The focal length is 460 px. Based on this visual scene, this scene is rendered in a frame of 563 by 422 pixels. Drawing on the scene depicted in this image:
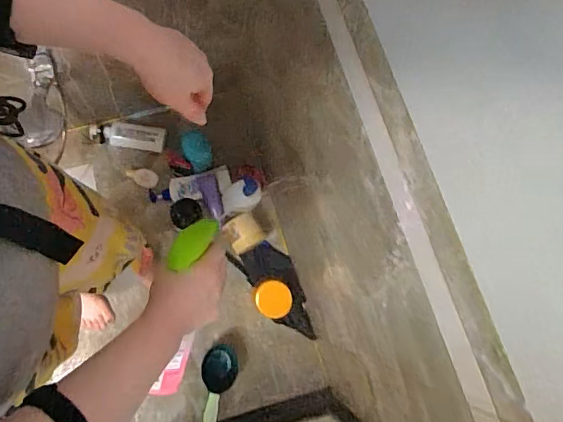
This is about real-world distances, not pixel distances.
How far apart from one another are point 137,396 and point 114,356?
1.69 inches

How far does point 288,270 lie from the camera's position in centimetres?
143.7

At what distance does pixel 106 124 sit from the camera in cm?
140.4

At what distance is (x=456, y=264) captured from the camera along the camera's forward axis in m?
0.59

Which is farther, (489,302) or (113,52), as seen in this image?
(489,302)

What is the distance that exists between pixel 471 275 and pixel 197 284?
0.31 m

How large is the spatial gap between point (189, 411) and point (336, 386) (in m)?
0.42

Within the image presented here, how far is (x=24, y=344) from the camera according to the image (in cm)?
41.5

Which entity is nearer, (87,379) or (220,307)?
(87,379)

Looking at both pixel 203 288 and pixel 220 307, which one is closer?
pixel 203 288

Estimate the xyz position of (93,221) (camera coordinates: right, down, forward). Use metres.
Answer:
(-0.288, 0.017, 0.668)

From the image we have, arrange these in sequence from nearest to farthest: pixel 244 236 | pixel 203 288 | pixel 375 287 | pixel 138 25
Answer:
pixel 138 25 → pixel 203 288 → pixel 375 287 → pixel 244 236

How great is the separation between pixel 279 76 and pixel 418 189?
60.2cm

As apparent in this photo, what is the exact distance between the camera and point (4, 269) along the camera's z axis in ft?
1.24

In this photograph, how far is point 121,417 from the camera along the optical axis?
1.390 ft

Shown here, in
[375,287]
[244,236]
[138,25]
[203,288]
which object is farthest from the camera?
[244,236]

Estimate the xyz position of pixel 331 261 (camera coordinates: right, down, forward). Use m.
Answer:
(0.101, 0.106, 1.084)

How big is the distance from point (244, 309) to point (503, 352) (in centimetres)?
94.0

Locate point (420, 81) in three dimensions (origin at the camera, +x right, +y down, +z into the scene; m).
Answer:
(0.160, -0.158, 0.572)

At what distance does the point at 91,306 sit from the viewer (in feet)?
4.36

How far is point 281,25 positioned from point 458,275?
2.102 ft

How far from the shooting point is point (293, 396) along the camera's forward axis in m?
1.43

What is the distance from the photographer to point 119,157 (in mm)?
1421
